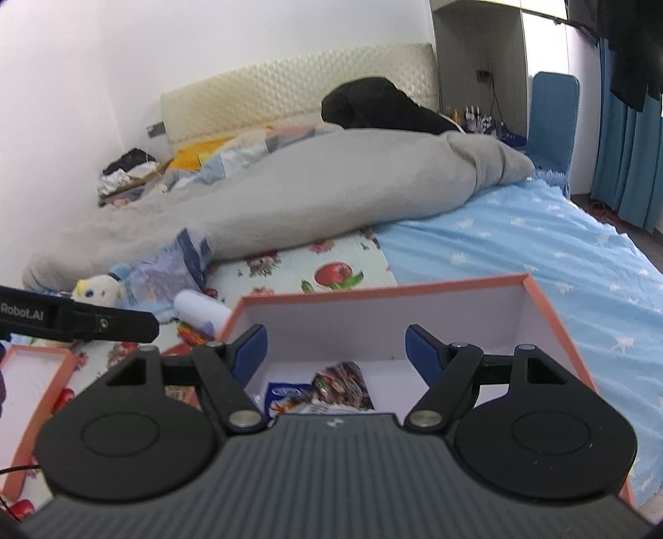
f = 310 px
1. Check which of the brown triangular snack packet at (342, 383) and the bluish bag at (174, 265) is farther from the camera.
the bluish bag
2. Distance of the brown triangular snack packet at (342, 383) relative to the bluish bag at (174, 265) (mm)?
approx. 379 millimeters
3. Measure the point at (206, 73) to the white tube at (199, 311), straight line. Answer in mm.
approx. 1881 millimeters
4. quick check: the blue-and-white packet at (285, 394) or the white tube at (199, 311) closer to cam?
the blue-and-white packet
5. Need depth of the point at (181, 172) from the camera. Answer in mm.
approx. 1278 millimeters
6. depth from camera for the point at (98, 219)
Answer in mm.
approx. 784 millimeters
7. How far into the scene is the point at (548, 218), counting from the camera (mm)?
approx. 604 millimeters
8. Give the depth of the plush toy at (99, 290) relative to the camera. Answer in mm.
approx. 468 millimeters
